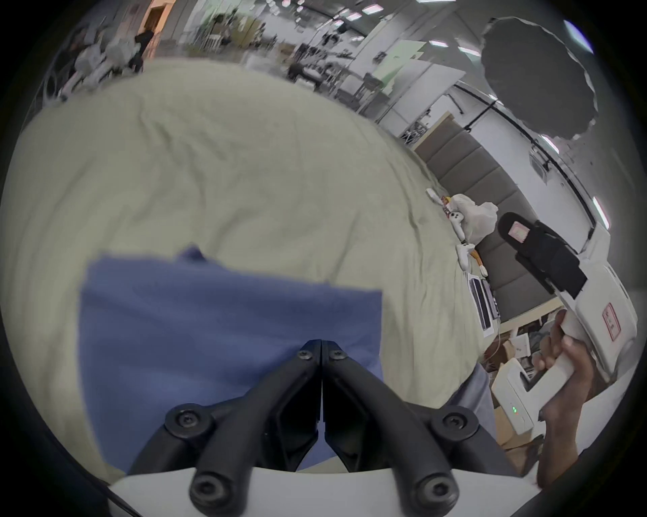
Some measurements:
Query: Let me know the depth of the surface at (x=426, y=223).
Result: around 46 centimetres
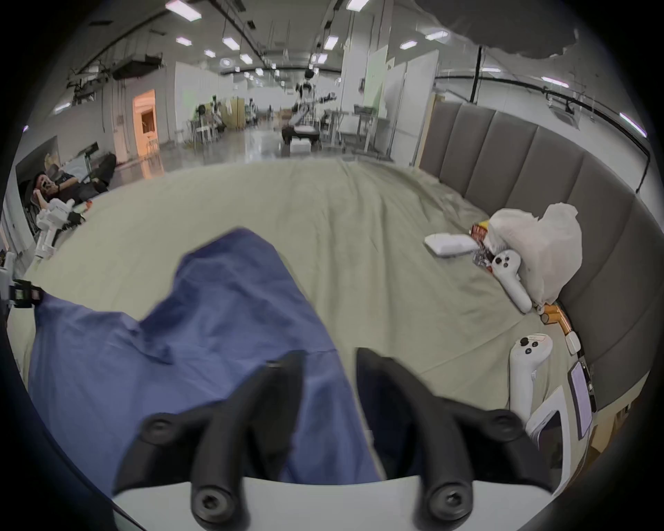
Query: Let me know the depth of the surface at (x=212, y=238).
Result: around 29 centimetres
